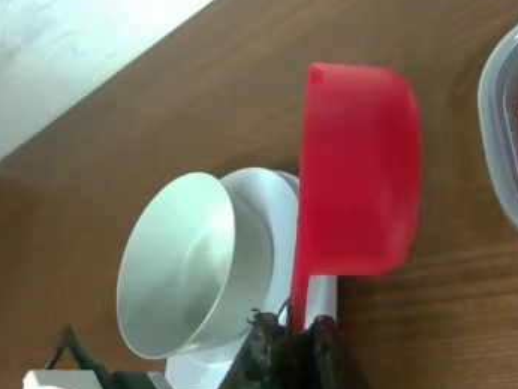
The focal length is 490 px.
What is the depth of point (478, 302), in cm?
26.1
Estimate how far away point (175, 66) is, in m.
0.61
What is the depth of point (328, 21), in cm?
44.5
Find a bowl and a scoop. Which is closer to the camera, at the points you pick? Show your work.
Bowl: at (196, 259), depth ≈ 36.4 cm
Scoop: at (360, 121), depth ≈ 9.4 cm
Comparison: 9.4 < 36.4
Closer to the camera: scoop
